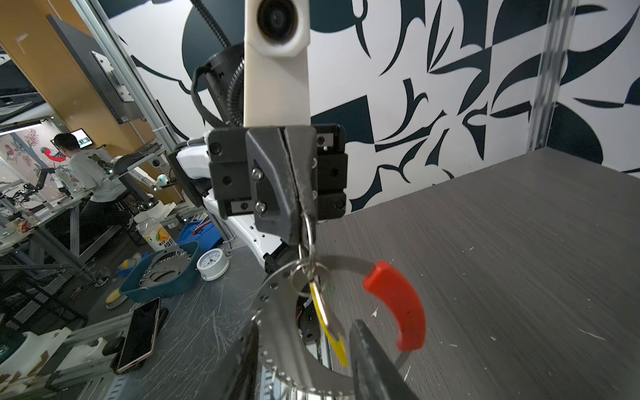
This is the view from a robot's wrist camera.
Need to know if the spot at pixel (x=333, y=183) is further from the camera than the spot at pixel (x=134, y=182). (yes/no)
Answer:
No
Guess how far the spot at pixel (x=285, y=52) is from the lens. Round it. Tell me briefly.
Answer:
Somewhere near 0.13 m.
Could you estimate how far the spot at pixel (x=261, y=196) is from the camera? Round it. Tell me briefly.
Answer:
Estimated at 0.15 m.
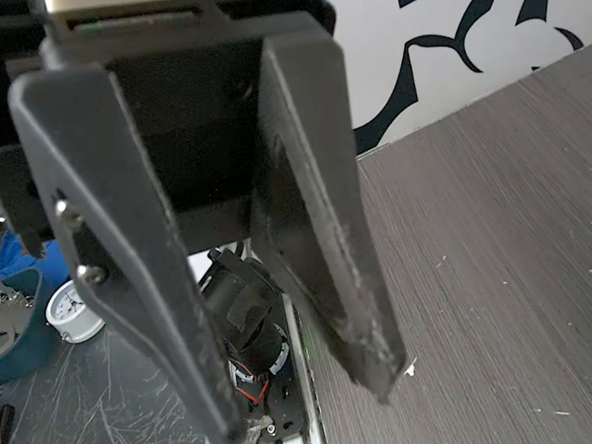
Need to know if the spot at pixel (x=268, y=357) is further from the camera than the spot at pixel (x=193, y=386). (yes/no)
Answer:
Yes
Guess how far the spot at pixel (x=192, y=312) is from the lens. Round it. Tell me briefly.
Answer:
Somewhere near 0.09 m.
Could you estimate how far the spot at pixel (x=386, y=114) is from the camera? Round it. Tell me briefly.
Answer:
Estimated at 0.75 m.
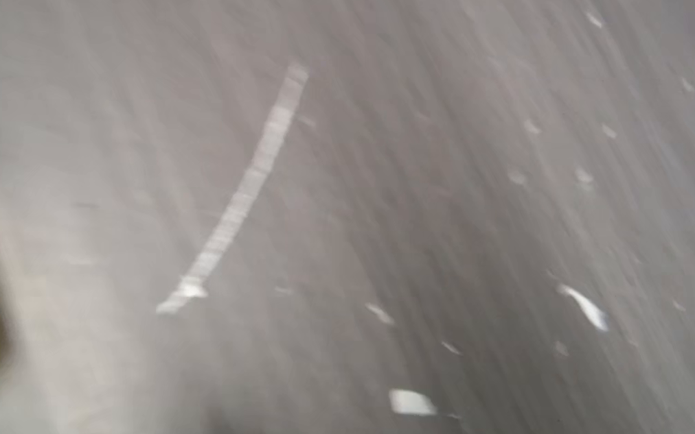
Guess how far the spot at pixel (x=547, y=377) is from the lens. Round it. Tell me briefly.
Answer:
Somewhere near 0.14 m.
Could you estimate how far the spot at pixel (x=325, y=107) is from the camera? Round it. Tell me briefly.
Answer:
Estimated at 0.14 m.
